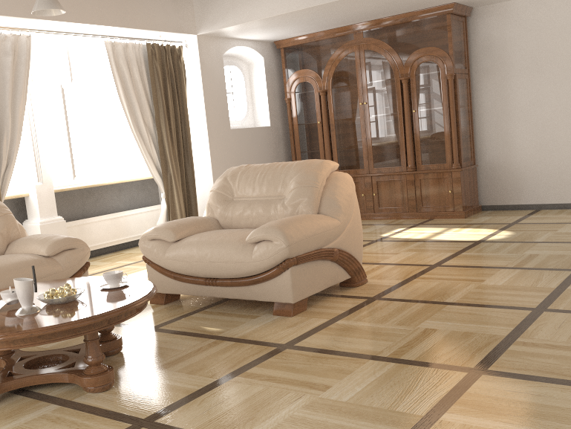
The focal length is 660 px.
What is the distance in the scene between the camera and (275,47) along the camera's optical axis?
851 cm

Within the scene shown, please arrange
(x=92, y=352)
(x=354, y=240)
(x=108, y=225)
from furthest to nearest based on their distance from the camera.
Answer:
(x=108, y=225), (x=354, y=240), (x=92, y=352)

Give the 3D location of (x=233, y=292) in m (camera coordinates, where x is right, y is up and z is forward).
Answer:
(-0.33, -0.50, 4.21)

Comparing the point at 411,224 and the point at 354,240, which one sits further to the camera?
the point at 411,224

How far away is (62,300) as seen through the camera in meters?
3.06

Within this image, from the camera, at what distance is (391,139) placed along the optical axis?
7.73m

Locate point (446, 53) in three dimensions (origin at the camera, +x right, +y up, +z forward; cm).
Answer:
(174, 174, 721)

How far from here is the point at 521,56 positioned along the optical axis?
733cm

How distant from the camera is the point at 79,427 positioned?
2597 millimetres

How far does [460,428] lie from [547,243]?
354cm

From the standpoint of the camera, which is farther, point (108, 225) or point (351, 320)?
point (108, 225)

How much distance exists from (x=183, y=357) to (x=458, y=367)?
4.51 feet

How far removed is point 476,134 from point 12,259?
5.45 metres

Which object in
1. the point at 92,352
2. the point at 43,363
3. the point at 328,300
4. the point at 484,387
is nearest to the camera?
the point at 484,387

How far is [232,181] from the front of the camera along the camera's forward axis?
4.88 meters

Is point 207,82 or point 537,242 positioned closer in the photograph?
point 537,242

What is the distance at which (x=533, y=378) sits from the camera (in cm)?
270

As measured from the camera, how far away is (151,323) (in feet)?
13.5

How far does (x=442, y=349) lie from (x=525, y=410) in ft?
2.42

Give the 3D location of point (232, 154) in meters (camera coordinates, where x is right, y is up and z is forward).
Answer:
(-0.63, 0.71, 7.76)

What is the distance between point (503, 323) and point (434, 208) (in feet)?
13.6

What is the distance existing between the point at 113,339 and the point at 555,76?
5691 millimetres

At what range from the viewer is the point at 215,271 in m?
4.21
